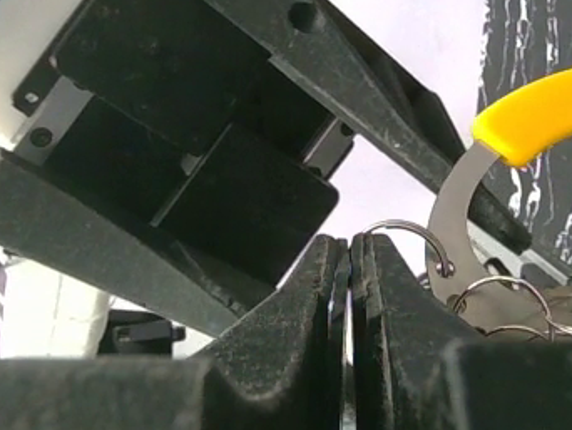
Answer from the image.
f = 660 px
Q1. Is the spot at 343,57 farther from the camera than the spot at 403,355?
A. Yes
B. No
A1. A

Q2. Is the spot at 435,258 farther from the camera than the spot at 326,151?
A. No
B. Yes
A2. A

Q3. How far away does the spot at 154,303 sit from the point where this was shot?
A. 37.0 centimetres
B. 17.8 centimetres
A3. B

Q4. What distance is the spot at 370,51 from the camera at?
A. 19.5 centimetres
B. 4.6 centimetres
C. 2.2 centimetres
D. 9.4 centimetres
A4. A

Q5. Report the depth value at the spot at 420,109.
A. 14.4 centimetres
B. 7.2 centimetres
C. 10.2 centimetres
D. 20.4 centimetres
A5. D

